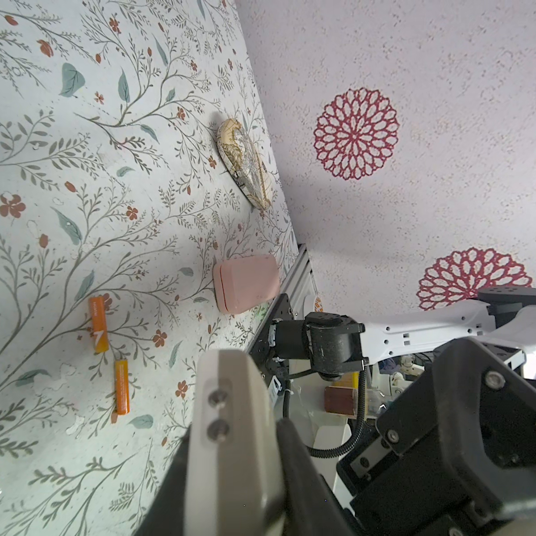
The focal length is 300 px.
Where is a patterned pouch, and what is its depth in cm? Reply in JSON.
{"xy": [237, 149], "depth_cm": 44.5}
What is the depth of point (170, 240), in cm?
34.5
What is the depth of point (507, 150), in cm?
54.9
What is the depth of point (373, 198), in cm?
67.9
